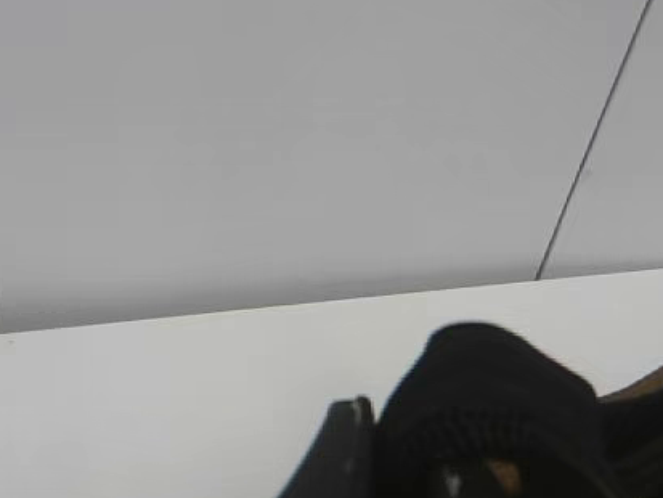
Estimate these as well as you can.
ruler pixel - Not visible
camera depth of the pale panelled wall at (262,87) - 17.4in
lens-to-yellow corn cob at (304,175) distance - Can't see any yellow corn cob
